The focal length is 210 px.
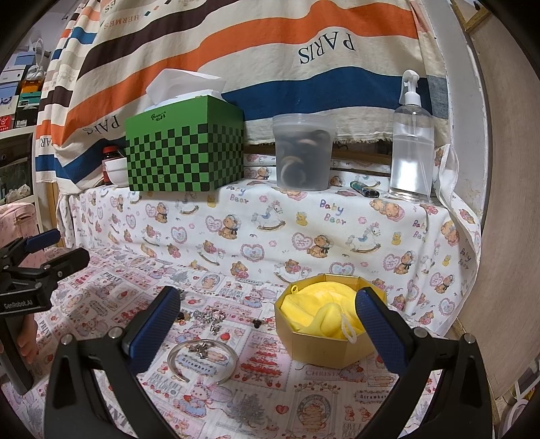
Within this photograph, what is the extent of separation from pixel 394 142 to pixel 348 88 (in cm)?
10.4

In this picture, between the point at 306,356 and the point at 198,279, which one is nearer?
the point at 306,356

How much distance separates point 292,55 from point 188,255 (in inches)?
15.50

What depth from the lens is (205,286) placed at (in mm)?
291

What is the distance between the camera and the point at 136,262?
0.338m

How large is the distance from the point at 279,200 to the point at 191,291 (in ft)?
0.592

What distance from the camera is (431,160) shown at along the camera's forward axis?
219 millimetres

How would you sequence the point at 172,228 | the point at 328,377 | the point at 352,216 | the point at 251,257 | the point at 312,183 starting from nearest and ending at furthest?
the point at 328,377, the point at 352,216, the point at 312,183, the point at 251,257, the point at 172,228

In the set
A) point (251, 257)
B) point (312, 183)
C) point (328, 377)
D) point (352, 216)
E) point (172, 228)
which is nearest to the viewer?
point (328, 377)

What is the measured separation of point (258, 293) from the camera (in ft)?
0.924

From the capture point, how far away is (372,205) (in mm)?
232

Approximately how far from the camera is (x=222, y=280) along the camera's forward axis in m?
0.309

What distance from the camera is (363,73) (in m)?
0.215

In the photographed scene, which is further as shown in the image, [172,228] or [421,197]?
[172,228]

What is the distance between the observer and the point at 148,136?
25.3 cm

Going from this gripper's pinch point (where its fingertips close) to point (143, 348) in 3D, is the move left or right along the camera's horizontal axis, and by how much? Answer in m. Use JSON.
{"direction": "left", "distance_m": 0.050}

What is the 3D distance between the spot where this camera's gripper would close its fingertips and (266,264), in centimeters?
17.2

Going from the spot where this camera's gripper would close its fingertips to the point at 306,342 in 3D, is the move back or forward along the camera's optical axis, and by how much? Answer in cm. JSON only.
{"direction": "forward", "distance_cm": 3.1}

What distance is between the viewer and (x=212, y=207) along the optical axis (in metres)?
0.291

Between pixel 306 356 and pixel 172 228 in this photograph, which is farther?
pixel 172 228

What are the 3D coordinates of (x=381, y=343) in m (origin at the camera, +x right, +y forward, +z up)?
(0.049, 0.069, -0.050)

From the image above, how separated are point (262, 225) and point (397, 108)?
0.886 feet

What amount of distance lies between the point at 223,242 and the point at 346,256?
0.177 metres

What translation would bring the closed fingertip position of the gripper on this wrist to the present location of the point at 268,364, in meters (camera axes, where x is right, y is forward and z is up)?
(-0.001, 0.040, -0.096)

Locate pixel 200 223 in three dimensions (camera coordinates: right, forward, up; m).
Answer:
(-0.103, 0.304, 0.007)

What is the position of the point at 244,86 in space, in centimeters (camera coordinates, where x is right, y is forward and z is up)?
(-4.1, 29.9, 24.6)

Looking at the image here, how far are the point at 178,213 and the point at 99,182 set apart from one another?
33.9cm
